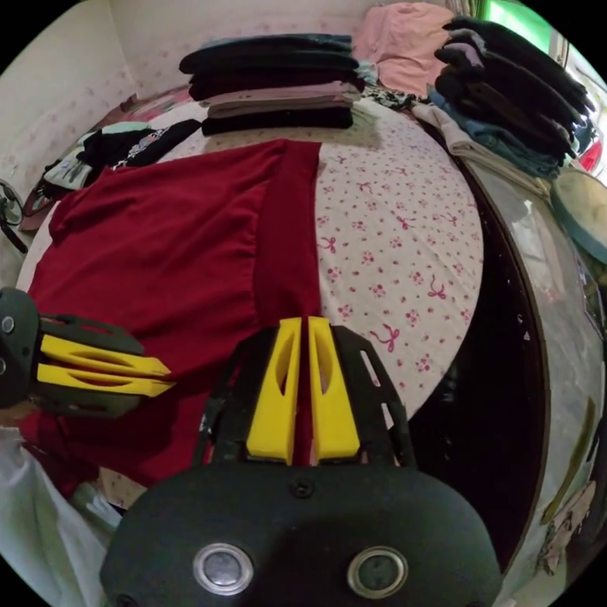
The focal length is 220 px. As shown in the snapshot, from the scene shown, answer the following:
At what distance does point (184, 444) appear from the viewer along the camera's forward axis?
16.2cm

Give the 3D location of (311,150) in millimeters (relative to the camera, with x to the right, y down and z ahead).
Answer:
(13, -244, 298)

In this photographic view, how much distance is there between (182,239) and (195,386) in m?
0.194

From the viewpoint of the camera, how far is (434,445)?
0.445 metres

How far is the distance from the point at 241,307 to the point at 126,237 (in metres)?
0.269

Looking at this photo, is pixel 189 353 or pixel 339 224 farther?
pixel 339 224

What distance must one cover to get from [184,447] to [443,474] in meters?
0.589

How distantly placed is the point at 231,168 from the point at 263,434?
399 mm

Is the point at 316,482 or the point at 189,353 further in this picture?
the point at 189,353

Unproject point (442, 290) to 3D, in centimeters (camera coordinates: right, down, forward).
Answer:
(17.1, -1.9, 23.5)

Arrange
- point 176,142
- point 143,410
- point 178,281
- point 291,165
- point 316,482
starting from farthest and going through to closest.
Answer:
point 176,142, point 291,165, point 178,281, point 143,410, point 316,482

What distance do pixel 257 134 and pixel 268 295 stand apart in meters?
0.431

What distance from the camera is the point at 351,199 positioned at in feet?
0.978

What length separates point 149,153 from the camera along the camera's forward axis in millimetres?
390

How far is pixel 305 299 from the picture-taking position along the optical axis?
21.7 cm

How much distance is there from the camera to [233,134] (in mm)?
414

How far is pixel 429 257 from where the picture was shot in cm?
25.5

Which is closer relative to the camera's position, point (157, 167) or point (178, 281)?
point (178, 281)

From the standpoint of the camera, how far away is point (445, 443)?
424mm

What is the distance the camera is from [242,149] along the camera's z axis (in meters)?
0.319

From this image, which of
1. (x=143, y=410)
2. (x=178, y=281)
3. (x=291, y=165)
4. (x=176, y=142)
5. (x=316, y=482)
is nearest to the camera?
(x=316, y=482)

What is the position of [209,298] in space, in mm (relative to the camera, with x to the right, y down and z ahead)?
(-101, -6, 221)

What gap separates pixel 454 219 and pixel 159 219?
472 mm
